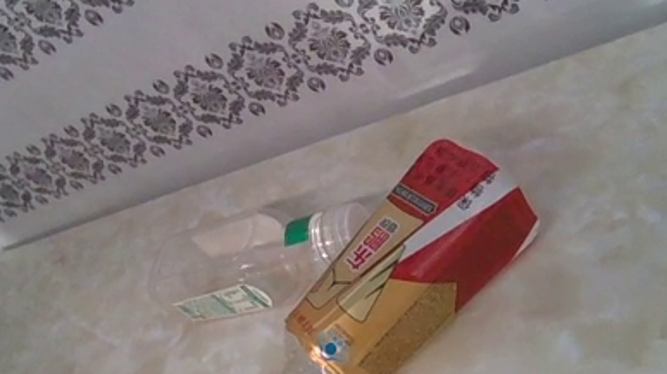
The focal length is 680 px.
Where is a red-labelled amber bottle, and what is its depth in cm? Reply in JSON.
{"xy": [404, 288], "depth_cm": 34.4}
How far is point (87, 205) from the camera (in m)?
0.724
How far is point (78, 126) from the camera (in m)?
0.624
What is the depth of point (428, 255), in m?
0.344
